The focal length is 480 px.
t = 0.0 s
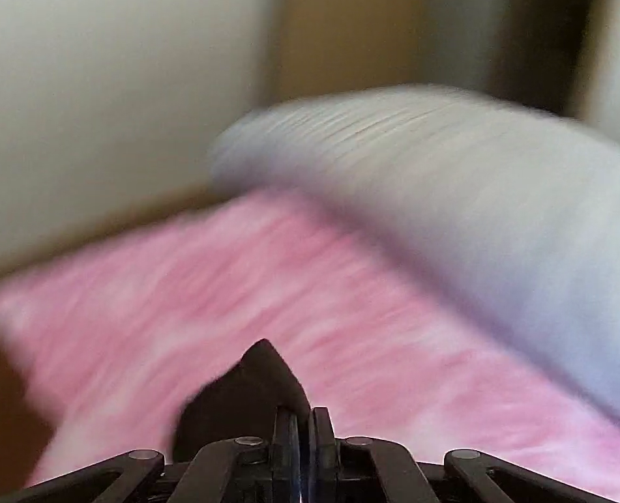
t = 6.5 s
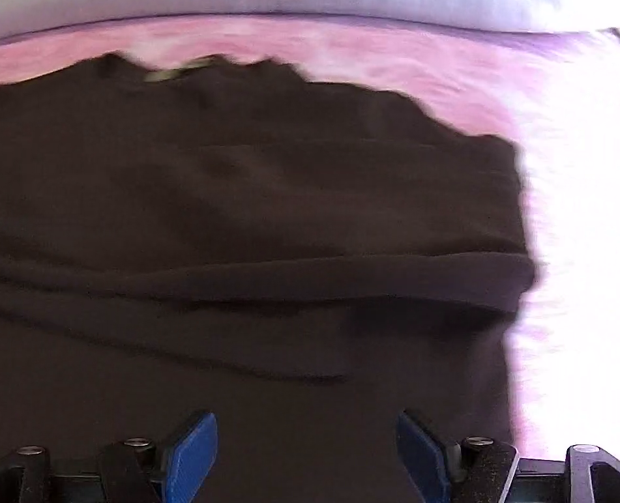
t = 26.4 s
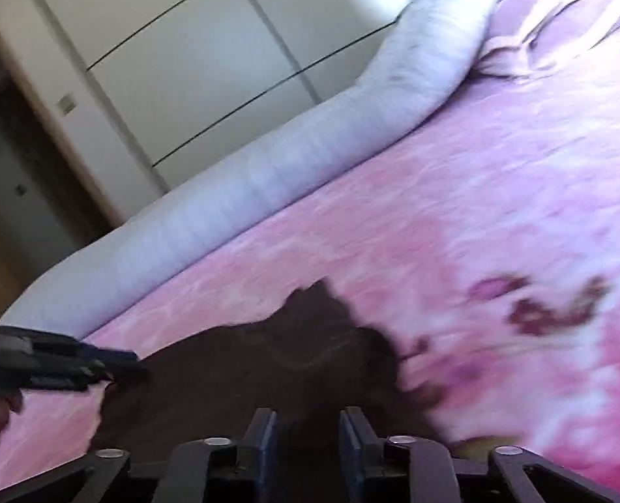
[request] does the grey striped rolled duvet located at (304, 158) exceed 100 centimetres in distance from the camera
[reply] no
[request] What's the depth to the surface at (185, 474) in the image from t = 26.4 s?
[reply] 7.6 centimetres
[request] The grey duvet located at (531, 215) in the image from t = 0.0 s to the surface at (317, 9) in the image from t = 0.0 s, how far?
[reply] 148.4 centimetres
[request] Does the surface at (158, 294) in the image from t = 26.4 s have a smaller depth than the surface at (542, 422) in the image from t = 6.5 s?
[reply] no
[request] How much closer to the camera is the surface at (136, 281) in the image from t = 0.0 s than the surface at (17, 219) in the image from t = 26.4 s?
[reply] 270.2 centimetres
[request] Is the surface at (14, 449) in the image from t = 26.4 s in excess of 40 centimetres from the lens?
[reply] yes
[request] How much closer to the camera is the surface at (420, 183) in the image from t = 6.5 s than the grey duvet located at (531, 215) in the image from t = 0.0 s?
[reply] 14.4 centimetres
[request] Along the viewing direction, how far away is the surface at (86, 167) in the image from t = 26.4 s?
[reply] 231.6 centimetres
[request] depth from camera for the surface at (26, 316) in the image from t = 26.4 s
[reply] 100.8 centimetres
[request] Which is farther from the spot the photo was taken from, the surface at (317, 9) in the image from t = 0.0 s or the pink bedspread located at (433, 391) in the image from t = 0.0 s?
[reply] the surface at (317, 9) in the image from t = 0.0 s
